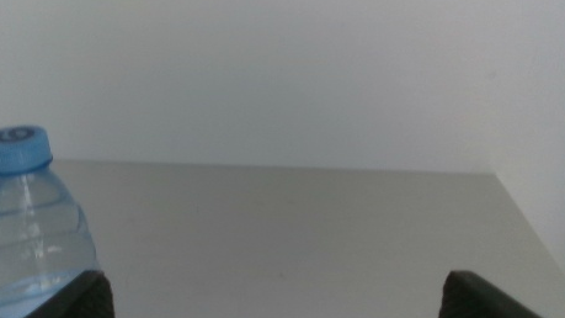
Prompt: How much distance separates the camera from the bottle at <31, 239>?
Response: approximately 11.3 inches

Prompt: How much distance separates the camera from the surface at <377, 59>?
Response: approximately 24.2 inches

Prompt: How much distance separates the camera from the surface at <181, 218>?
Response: approximately 21.5 inches

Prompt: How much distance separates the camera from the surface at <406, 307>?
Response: approximately 16.8 inches

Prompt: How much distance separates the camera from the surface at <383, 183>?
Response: approximately 25.3 inches

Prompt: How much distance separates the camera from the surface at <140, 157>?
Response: approximately 26.1 inches

